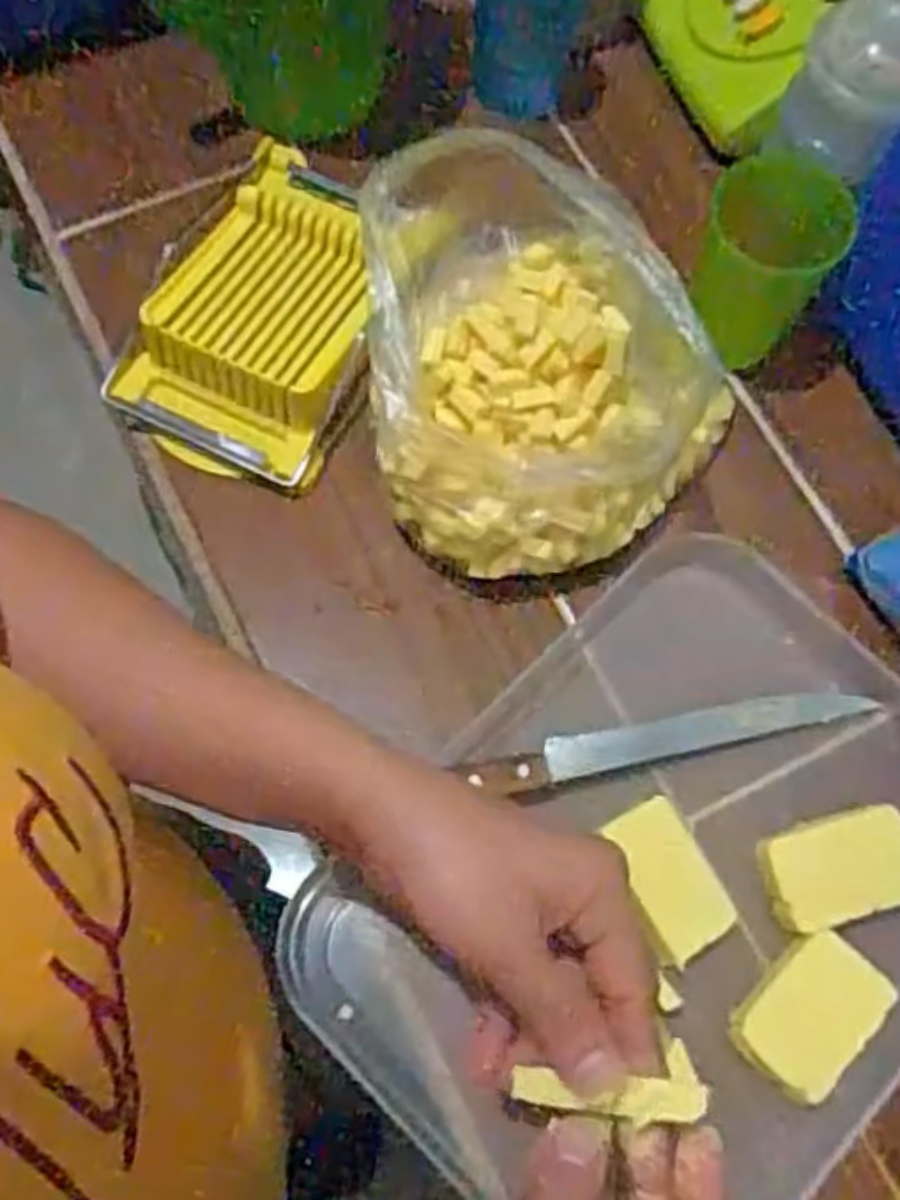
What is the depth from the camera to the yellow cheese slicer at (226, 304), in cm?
56.9
